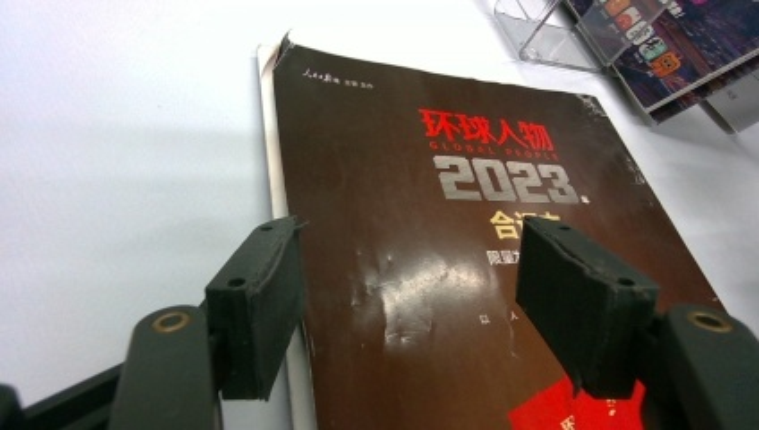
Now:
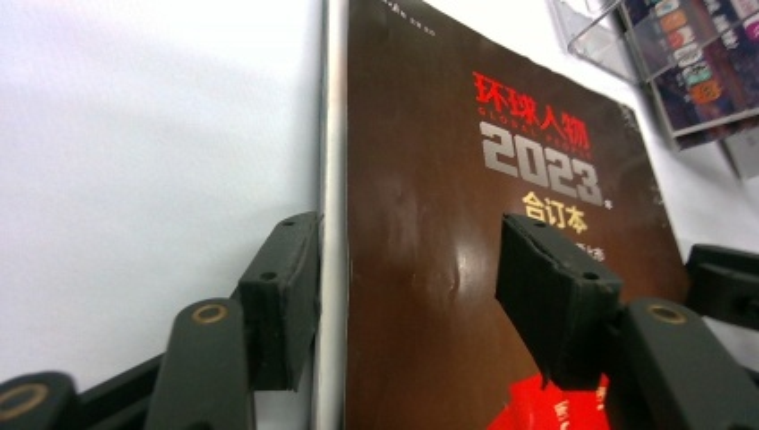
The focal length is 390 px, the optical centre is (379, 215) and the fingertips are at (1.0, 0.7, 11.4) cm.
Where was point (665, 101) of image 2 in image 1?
[629, 81]
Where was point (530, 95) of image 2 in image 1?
[482, 115]
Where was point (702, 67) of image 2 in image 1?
[656, 40]
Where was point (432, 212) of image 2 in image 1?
[395, 261]
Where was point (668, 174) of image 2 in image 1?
[648, 151]
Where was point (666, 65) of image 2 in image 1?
[622, 46]
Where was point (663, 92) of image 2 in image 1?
[625, 73]
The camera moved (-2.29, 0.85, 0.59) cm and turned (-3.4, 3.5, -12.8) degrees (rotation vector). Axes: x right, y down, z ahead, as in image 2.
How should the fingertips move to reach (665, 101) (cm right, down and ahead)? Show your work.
In image 1: (629, 81)
Lens distortion: small
Corrected for the turn = (629, 81) rotated by (3.4, -3.5, 12.8) degrees = (626, 116)
Shift in x = 626 − 665 = -39 px
Pixels from centre = 626 − 379 = 247 px
Depth = (focal length × move right − pixels from centre × move ahead) / shift = (390 × (-2.29) − 247 × 0.59) / (-39) = (-893.1 − 145.73) / (-39) = -1038.83 / (-39) = 26.6 cm
Right of the camera ≈ 19.7 cm
Down from the camera ≈ -7.9 cm
From the fingertips = (right, down, depth) − fingertips = (19.7, -7.9, 26.6) − (1.0, 0.7, 11.4) = (18.7, -8.6, 15.2) cm
Is that point where the fingertips would close? no
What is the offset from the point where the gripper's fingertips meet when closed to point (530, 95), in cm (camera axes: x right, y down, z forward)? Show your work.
In image 1: (482, 115)
Lens distortion: small
Corrected for the turn = (482, 115) rotated by (3.4, -3.5, 12.8) degrees = (480, 115)
Shift in x = 480 − 530 = -50 px
Pixels from centre = 480 − 379 = 101 px
Depth = (focal length × move right − pixels from centre × move ahead) / shift = (390 × (-2.29) − 101 × 0.59) / (-50) = (-893.1 − 59.59) / (-50) = -952.69 / (-50) = 19.1 cm
Right of the camera = (x − centre x) × depth / focal length = (530 − 379) × 19.1 / 390 = 7.4 cm
Down from the camera = (y − centre y) × depth / focal length = (95 − 215) × 19.1 / 390 = -5.9 cm
From the fingertips = (right, down, depth) − fingertips = (7.4, -5.9, 19.1) − (1.0, 0.7, 11.4) = (6.4, -6.6, 7.7) cm
Is that point where the fingertips would close? no
